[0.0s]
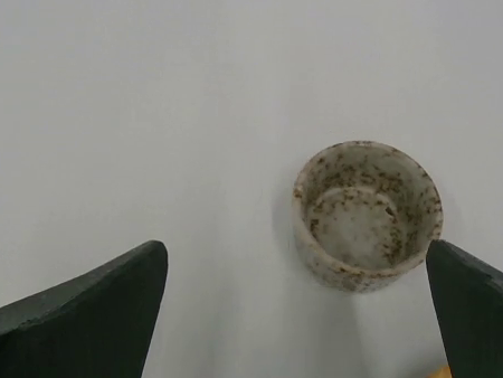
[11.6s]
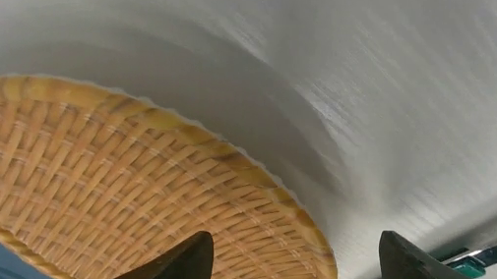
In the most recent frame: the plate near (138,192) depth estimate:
15.8 cm.
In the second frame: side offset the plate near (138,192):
6.5 cm to the left.
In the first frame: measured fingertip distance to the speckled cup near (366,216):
10.1 cm.
